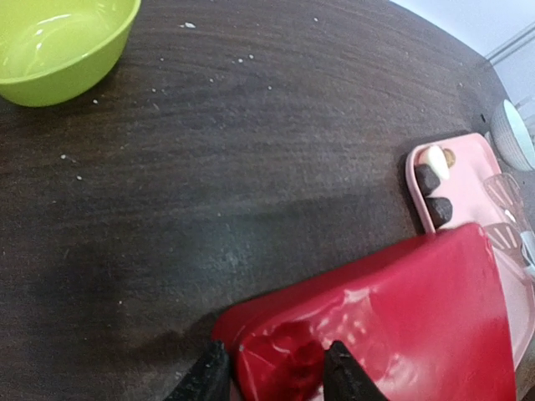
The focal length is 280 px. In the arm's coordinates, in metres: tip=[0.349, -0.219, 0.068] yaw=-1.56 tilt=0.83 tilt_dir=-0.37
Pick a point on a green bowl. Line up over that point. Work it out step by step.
Green bowl: pixel (60, 45)
Where the gripper would land: (278, 354)
Gap right in the picture ≈ -0.149 m
Gap up in the picture ≈ 0.173 m
Picture right, in the arm's axes = (cos(yaw), sin(yaw)) = (cos(-1.56), sin(-1.56)) = (0.011, -1.000)
Picture up, in the arm's axes = (-sin(yaw), cos(yaw)) = (1.000, 0.011)
Move = gap right × picture right + gap up × picture up = -0.149 × (0.011, -1.000) + 0.173 × (1.000, 0.011) = (0.171, 0.151) m
New position = tip + move = (0.349, -0.219) + (0.171, 0.151) = (0.520, -0.068) m
Distance to move = √(0.171² + 0.151²) = 0.228 m
Lined up already (within 0.02 m)? 0.228 ≥ 0.02, so no
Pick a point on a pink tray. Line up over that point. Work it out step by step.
Pink tray: pixel (476, 163)
Where the gripper would land: (278, 354)
Gap right in the picture ≈ 0.298 m
Gap up in the picture ≈ 0.175 m
Picture right, in the arm's axes = (cos(yaw), sin(yaw)) = (cos(-1.56), sin(-1.56)) = (0.011, -1.000)
Picture up, in the arm's axes = (-sin(yaw), cos(yaw)) = (1.000, 0.011)
Move = gap right × picture right + gap up × picture up = 0.298 × (0.011, -1.000) + 0.175 × (1.000, 0.011) = (0.178, -0.296) m
New position = tip + move = (0.349, -0.219) + (0.178, -0.296) = (0.527, -0.515) m
Distance to move = √(0.178² + (-0.296)²) = 0.345 m
Lined up already (within 0.02 m)? 0.345 ≥ 0.02, so no
